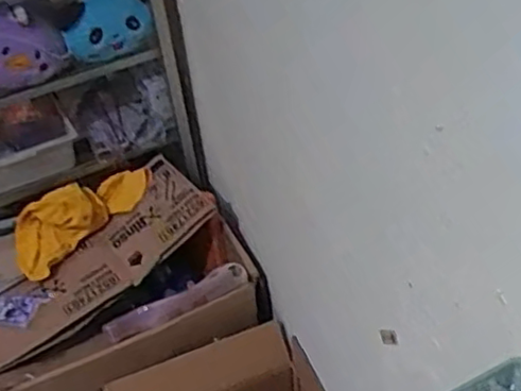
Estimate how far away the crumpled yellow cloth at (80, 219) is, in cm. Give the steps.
Opposite edges: (20, 271), (148, 168)
Real span ≈ 35.4 cm
Span in the image = √((148 - 20)² + (271 - 168)²) = 164 px
Focal length ≈ 680 px
Depth = focal length · real span / span in the image = 680 · 35.4 / 164 = 146.8 cm
